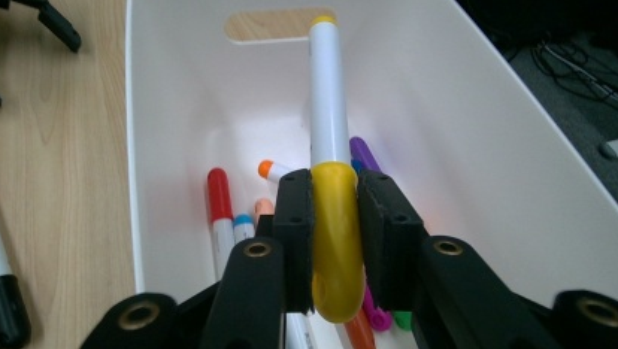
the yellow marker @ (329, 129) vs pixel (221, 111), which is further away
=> Probably pixel (221, 111).
